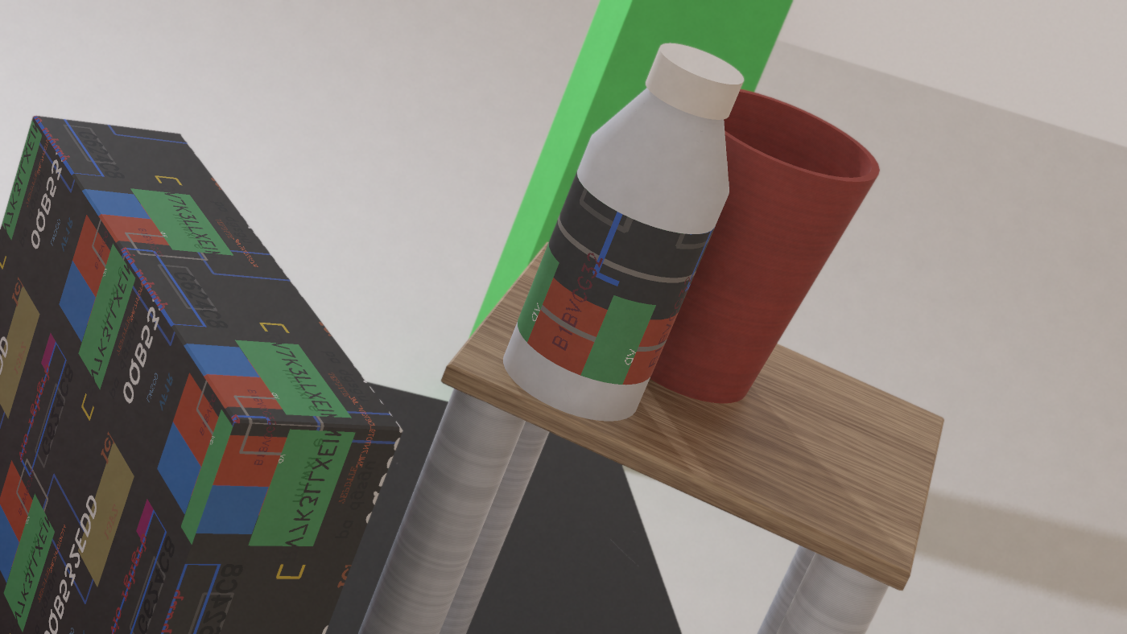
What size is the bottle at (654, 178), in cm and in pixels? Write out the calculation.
Physical size ≈ 13.1 cm
Edges: (557, 409), (707, 53)
Size in the image = √((707 - 557)² + (409 - 53)²) = 386 px
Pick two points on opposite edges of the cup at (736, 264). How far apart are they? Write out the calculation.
Physical size ≈ 11.6 cm
Edges: (669, 390), (817, 116)
Size in the image = √((817 - 669)² + (390 - 116)²) = 311 px
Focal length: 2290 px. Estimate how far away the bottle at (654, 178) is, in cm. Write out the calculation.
Depth = focal length · physical size / size in the image = 2290 · 13.1 / 386 = 77.7 cm
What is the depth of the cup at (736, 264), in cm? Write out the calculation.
Depth = focal length · physical size / size in the image = 2290 · 11.6 / 311 = 85.4 cm
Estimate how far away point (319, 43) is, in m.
4.541
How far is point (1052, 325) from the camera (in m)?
4.622
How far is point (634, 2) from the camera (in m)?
3.049
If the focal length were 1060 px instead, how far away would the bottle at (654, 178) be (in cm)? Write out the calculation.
Depth = focal length · physical size / size in the image = 1060 · 13.1 / 386 = 36.0 cm
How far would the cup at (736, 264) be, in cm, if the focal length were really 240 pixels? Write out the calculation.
Depth = focal length · physical size / size in the image = 240 · 11.6 / 311 = 9.0 cm
